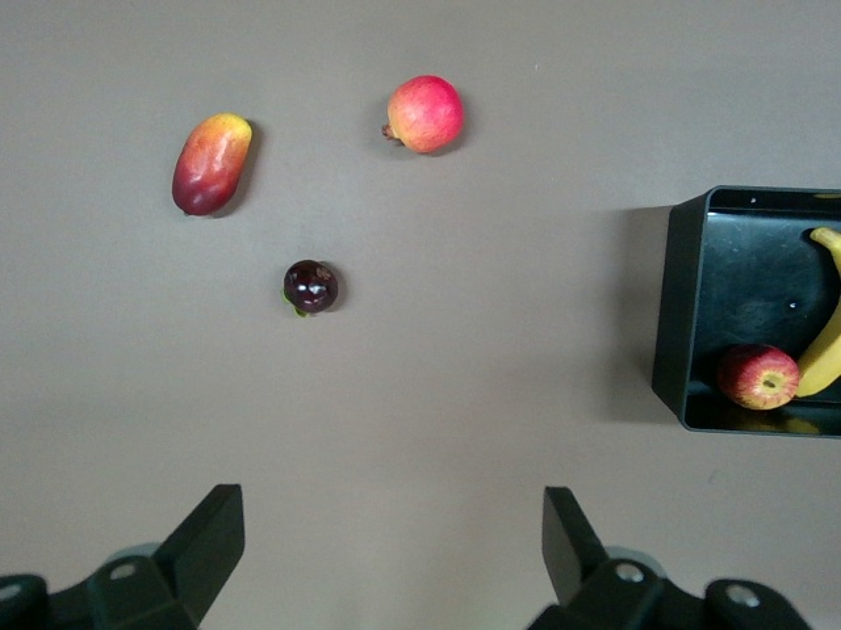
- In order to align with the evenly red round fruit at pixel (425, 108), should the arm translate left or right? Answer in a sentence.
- I'm going with right.
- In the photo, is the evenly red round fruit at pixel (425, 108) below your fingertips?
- Nope.
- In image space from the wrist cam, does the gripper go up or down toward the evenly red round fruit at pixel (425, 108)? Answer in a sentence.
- Shift up.
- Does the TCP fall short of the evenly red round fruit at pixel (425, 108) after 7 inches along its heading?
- yep
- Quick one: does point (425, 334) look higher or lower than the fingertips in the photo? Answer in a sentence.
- Point (425, 334) is higher in the photo.
